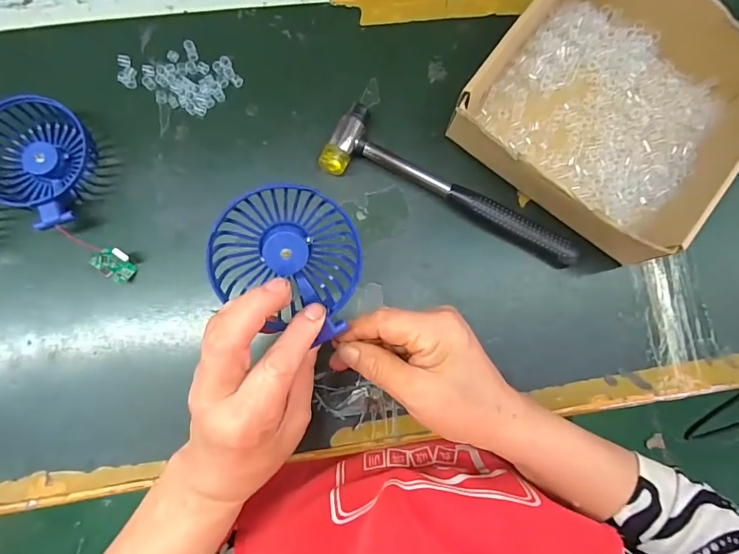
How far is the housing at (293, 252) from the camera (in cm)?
27.2
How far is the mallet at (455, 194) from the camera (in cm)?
38.0
